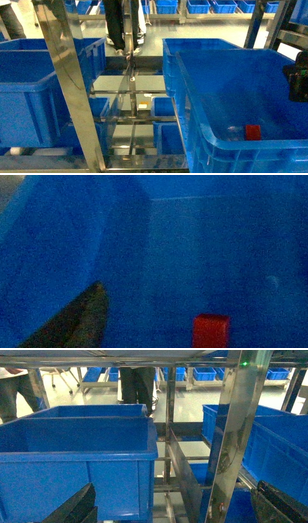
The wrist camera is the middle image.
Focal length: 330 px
The approach-axis offset between the TCP and the red block located at 211,345 is 4.3 in.
The off-center distance of the red block located at 211,345 from the gripper centerline is 0.1 in left.
Aiming the end effector at the red block located at 211,345 requires, in the camera image, a move down.
